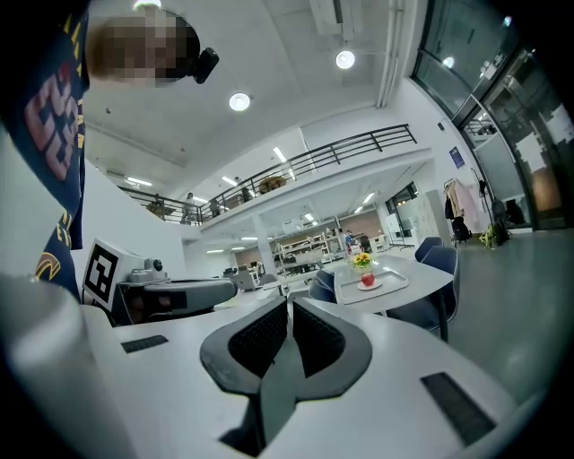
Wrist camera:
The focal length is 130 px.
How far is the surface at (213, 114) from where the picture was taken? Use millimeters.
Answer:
2812
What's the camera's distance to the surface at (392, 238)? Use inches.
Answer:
218.1
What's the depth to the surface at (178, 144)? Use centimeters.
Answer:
321.2
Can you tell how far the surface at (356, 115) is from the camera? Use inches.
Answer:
126.7
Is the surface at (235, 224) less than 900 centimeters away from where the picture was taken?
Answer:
yep
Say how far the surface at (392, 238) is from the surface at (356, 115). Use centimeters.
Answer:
544.4
